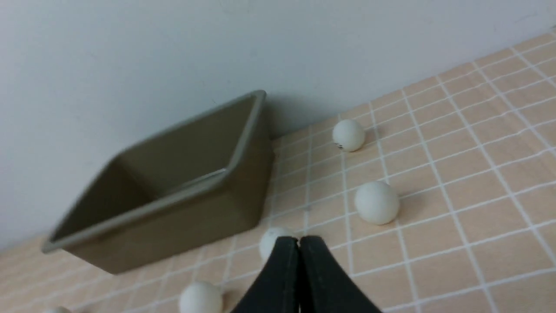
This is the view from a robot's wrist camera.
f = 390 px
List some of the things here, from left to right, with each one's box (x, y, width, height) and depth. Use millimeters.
- brown open box: [42, 90, 232, 184], 649 mm
- white ball: [332, 120, 33, 32], 476 mm
- white ball: [354, 181, 46, 44], 348 mm

